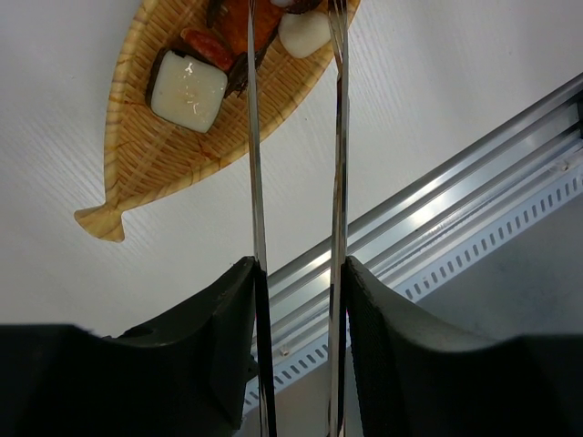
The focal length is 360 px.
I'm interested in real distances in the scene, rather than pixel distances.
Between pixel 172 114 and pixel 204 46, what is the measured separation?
0.145 feet

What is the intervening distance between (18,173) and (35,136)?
30mm

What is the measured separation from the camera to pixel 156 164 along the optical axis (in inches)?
9.47

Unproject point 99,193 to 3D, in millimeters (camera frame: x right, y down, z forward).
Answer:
(-148, -19, 265)

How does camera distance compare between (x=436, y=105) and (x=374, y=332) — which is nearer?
(x=374, y=332)

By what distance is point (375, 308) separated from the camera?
0.297 feet

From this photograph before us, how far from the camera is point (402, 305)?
0.306ft

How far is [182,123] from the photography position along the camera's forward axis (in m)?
0.225

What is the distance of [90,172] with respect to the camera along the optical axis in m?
0.257

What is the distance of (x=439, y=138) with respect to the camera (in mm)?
322

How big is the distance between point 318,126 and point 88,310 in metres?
0.252

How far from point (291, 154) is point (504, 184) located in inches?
9.16

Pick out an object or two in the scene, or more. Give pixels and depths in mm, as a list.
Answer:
- orange leaf-shaped tray [155,155]: 242 mm

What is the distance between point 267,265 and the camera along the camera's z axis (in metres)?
0.334

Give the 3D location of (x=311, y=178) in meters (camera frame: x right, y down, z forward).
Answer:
(0.014, -0.035, 0.306)

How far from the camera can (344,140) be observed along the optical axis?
0.298 m

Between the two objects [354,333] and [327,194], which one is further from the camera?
[327,194]

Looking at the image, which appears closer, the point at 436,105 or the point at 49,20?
the point at 49,20
